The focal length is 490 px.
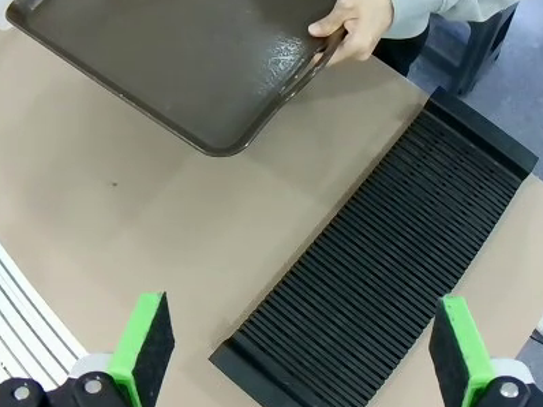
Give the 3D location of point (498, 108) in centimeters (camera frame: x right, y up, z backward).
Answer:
(85.6, 34.9, -170.0)

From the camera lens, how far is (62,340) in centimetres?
73.8

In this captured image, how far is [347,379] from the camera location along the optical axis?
0.570 meters

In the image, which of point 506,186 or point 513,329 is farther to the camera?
point 506,186

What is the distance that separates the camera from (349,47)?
1.693 feet

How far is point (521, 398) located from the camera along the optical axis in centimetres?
9.1

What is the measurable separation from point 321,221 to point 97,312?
322 millimetres

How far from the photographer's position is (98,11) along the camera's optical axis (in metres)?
0.560

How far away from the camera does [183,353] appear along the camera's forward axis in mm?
603

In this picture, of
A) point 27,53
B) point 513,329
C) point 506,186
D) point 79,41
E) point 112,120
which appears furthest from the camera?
point 27,53

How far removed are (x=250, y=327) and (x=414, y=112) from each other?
1.266 feet

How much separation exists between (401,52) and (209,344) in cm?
63.5

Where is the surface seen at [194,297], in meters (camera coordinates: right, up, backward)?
(-0.100, -0.121, -0.625)

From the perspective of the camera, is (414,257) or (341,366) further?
(414,257)

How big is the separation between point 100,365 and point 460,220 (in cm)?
59.7

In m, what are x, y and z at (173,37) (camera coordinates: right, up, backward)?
(-0.115, 0.191, -0.545)

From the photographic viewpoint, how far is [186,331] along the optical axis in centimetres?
61.1

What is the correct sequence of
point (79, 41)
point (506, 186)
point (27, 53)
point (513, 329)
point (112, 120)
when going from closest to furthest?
1. point (79, 41)
2. point (513, 329)
3. point (506, 186)
4. point (112, 120)
5. point (27, 53)

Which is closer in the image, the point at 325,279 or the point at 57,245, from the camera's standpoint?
the point at 325,279

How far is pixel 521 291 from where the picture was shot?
611 millimetres

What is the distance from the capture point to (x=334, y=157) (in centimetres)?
68.0

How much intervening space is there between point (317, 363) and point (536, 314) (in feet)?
1.023

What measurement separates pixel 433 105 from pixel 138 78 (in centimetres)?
40.5
